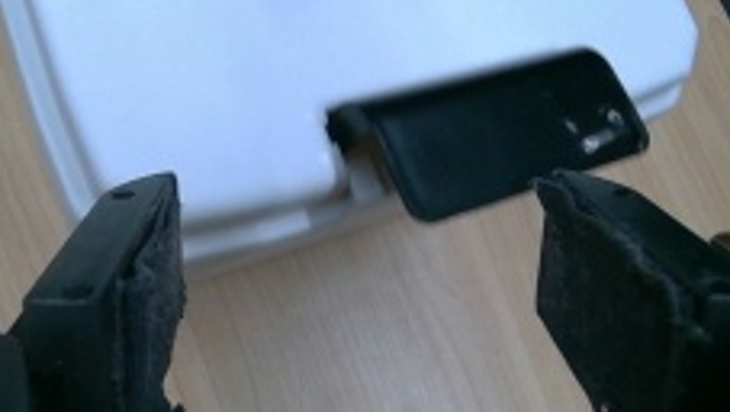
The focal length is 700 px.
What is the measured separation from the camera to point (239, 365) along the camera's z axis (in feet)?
0.897

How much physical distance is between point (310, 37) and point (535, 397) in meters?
0.202

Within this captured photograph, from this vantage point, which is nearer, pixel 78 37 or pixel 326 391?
pixel 78 37

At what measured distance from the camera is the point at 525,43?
0.715 ft

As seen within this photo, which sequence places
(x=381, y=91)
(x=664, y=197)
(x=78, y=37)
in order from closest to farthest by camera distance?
1. (x=78, y=37)
2. (x=381, y=91)
3. (x=664, y=197)

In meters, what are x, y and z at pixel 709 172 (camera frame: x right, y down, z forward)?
(0.185, -0.019, 0.396)

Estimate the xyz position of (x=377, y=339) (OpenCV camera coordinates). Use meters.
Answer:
(0.005, 0.056, 0.298)

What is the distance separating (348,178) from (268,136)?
24 millimetres

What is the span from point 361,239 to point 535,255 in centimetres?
8.7

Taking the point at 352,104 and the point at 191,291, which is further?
the point at 191,291

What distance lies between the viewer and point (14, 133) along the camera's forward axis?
26.4 cm

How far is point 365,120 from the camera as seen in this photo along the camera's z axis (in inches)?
6.92

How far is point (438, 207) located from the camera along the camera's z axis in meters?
0.170

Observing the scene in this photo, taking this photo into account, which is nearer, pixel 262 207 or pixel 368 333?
pixel 262 207

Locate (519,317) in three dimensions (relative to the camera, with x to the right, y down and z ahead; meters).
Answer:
(0.069, 0.050, 0.326)

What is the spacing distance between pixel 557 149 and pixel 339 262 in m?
0.133

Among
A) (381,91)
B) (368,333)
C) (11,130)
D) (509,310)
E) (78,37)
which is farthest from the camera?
(509,310)

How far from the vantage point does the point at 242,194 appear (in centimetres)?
17.2

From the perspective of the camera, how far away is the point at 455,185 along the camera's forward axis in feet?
0.572

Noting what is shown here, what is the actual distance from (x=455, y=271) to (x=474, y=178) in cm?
14.8

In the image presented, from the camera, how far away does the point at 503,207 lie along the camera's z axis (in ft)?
1.109

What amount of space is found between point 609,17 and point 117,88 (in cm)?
16.0

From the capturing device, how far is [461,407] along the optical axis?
30.4 cm
